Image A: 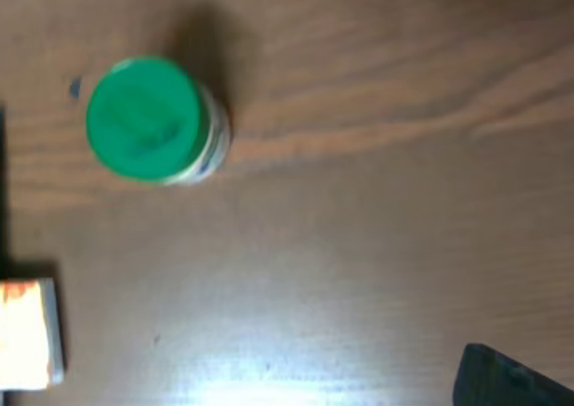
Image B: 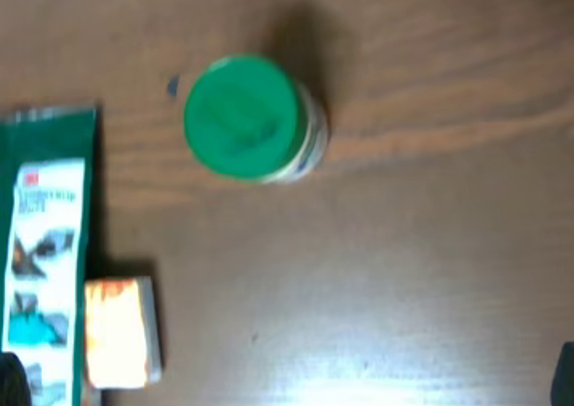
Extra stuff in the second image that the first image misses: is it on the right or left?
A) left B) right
A)
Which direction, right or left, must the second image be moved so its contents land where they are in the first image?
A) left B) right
A)
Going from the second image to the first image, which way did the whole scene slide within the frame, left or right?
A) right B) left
B)
